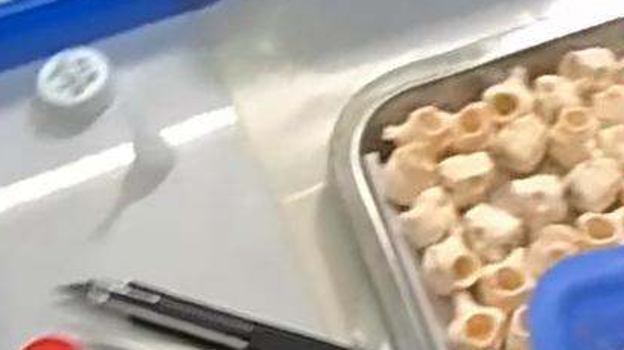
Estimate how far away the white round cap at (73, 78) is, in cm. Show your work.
Endpoints: (35, 79), (111, 79)
Actual size ≈ 3.2 cm
Apparent size = 111 − 35 = 76 px
Focal length ≈ 950 px
Depth = focal length × actual size / apparent size = 950 × 3.2 / 76 = 40.0 cm
